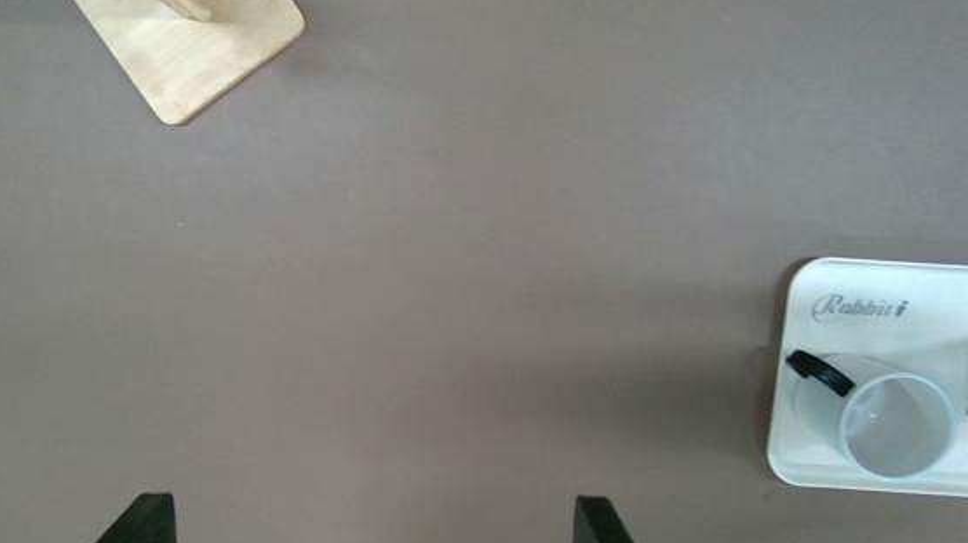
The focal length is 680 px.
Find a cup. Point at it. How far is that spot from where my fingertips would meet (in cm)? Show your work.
Where the fingertips would meet: pixel (374, 533), depth ≈ 16.4 cm
Cup: pixel (888, 418), depth ≈ 60.5 cm
Ahead = object depth - fingertip depth = 60.5 - 16.4 = 44.1 cm
Right of the fingertips ≈ 43.8 cm
Down from the fingertips ≈ 6.4 cm
Total distance = √(ahead² + right² + down²) = √(44.1² + 43.8² + 6.4²) = 62.5 cm
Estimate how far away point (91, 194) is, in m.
0.635
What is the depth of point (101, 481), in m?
0.668
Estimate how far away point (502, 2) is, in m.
0.605
